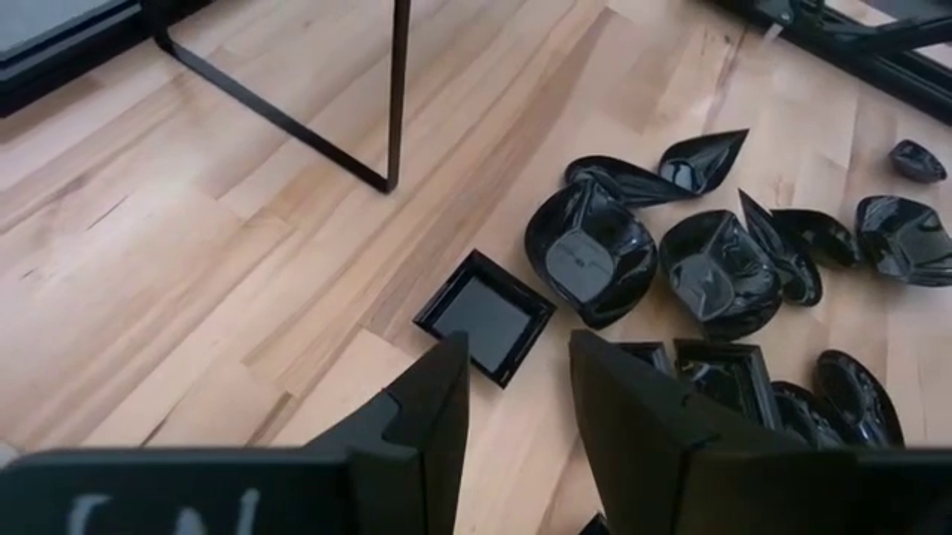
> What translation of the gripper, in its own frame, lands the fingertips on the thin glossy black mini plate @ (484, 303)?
Left: 0.008 m, then down: 0.060 m, then forward: 0.167 m.
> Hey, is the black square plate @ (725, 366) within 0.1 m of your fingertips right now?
No.
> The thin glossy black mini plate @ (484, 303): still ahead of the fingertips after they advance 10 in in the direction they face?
No.
